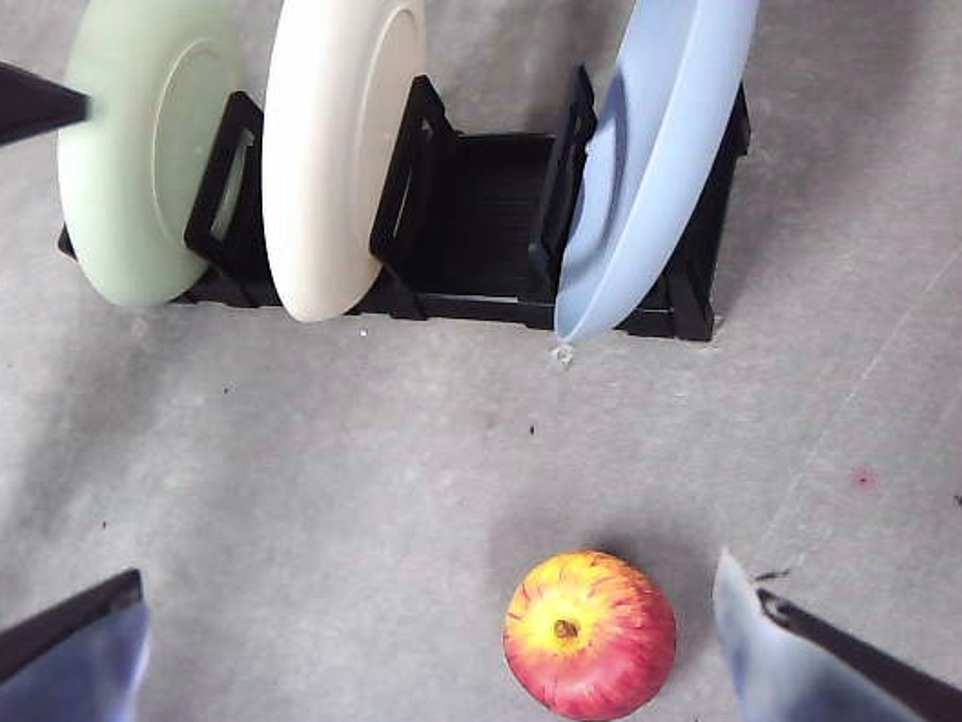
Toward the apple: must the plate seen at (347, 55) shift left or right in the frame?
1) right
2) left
1) right
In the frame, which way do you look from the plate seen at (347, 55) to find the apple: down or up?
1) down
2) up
1) down
